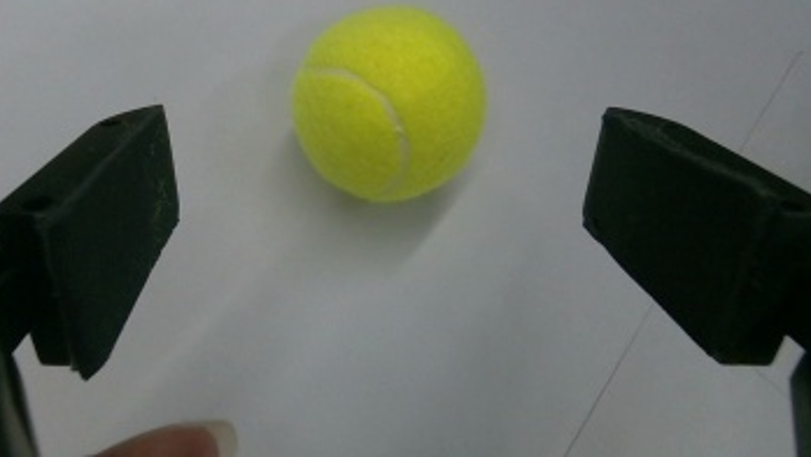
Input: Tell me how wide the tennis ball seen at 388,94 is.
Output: From the image, the width of the tennis ball seen at 388,94 is estimated at 0.062 m.
